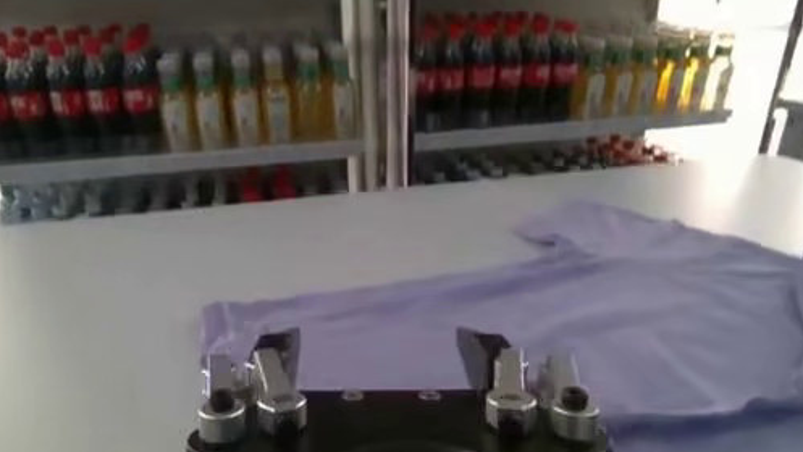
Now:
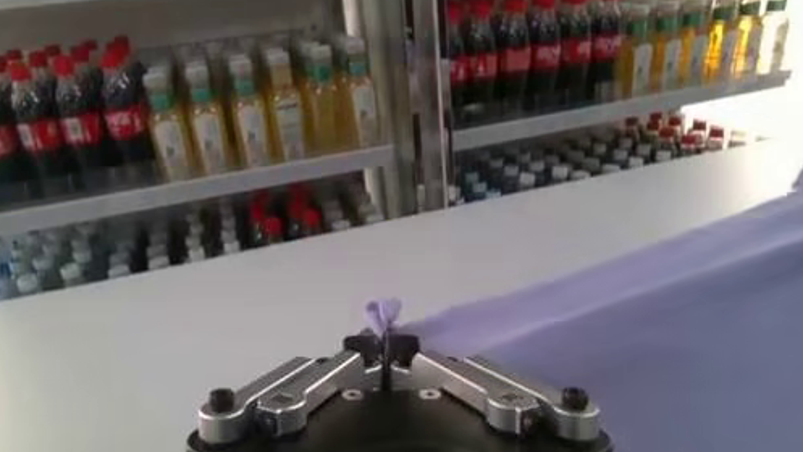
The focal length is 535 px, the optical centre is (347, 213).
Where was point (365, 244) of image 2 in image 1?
[300, 209]
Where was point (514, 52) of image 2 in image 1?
[479, 70]
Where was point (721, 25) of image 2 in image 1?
[671, 63]
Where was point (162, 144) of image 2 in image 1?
[168, 120]
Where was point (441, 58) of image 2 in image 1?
[410, 69]
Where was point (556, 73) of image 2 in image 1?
[517, 92]
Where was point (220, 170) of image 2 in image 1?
[215, 147]
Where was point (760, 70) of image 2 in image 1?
[704, 106]
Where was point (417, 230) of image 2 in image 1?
[342, 203]
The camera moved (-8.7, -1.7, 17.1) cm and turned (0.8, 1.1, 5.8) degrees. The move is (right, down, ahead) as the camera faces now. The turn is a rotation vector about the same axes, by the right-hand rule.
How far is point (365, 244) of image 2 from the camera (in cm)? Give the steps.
In image 1: (300, 209)
Lens distortion: small
Corrected for the turn = (300, 209) rotated by (-0.8, -1.1, -5.8) degrees = (290, 222)
Disparity in x = 290 - 365 = -75 px
Pixels from centre = 290 - 347 = -57 px
Depth = (focal length × move right - pixels from centre × move ahead) / disparity = (535 × (-8.7) - (-57) × 17.1) / (-75) = (-4654.5 - (-974.7)) / (-75) = -3679.8 / (-75) = 49.1 cm
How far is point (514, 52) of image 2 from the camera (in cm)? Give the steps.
In image 1: (479, 70)
Lens distortion: small
Corrected for the turn = (479, 70) rotated by (-0.8, -1.1, -5.8) degrees = (453, 67)
Disparity in x = 453 - 514 = -61 px
Pixels from centre = 453 - 347 = 106 px
Depth = (focal length × move right - pixels from centre × move ahead) / disparity = (535 × (-8.7) - 106 × 17.1) / (-61) = (-4654.5 - 1812.6) / (-61) = -6467.1 / (-61) = 106.0 cm
